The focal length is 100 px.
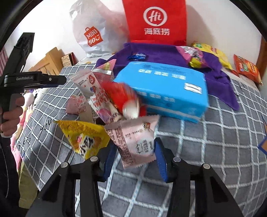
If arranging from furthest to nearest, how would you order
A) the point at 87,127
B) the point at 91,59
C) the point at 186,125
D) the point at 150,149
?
the point at 91,59
the point at 186,125
the point at 87,127
the point at 150,149

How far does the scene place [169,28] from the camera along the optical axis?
0.854 ft

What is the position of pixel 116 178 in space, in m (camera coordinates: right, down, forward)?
(-0.027, 0.091, 0.122)

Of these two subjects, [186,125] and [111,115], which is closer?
[111,115]

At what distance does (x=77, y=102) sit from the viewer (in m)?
0.207

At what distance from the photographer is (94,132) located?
139 millimetres

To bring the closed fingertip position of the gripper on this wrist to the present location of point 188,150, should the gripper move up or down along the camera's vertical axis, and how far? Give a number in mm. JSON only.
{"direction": "down", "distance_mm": 20}

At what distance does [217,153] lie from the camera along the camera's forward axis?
11.8 cm

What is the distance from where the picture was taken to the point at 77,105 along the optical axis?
0.674 feet

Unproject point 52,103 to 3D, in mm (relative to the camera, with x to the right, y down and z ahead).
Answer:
(-271, -33, 256)

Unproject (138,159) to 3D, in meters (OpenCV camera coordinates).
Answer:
(0.003, 0.054, 0.112)

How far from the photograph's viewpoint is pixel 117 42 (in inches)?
14.29

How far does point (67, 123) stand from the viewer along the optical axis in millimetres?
121

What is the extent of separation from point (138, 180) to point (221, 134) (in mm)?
162

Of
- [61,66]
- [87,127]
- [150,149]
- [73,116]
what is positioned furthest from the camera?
[61,66]

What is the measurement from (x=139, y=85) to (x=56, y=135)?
20.5 cm

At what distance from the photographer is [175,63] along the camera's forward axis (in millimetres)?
274

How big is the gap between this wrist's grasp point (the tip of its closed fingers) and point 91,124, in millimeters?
71

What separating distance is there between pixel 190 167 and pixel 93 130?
0.130 metres

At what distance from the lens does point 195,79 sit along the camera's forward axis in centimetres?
13.9

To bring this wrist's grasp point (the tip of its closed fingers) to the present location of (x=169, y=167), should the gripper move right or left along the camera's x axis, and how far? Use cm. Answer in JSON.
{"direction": "right", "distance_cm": 2.4}

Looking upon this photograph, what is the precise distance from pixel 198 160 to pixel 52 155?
0.276 meters

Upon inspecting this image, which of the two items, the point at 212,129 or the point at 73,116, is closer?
the point at 212,129

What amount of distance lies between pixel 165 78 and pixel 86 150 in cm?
16.1

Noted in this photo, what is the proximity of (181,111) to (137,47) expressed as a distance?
1.117 ft

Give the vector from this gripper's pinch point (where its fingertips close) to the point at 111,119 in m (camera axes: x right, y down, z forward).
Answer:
(-0.032, -0.029, 0.000)

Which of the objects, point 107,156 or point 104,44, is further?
point 104,44
